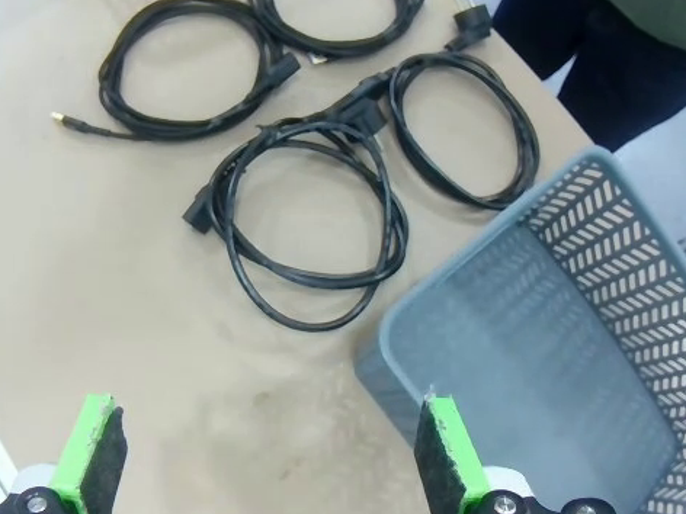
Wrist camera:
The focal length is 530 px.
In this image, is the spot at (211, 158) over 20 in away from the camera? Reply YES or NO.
NO

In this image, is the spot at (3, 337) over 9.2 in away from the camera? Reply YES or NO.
YES

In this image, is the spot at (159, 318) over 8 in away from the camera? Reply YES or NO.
YES

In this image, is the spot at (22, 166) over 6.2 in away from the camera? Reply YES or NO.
YES

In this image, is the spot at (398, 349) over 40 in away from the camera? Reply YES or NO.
NO

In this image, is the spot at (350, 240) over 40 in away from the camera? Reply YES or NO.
NO

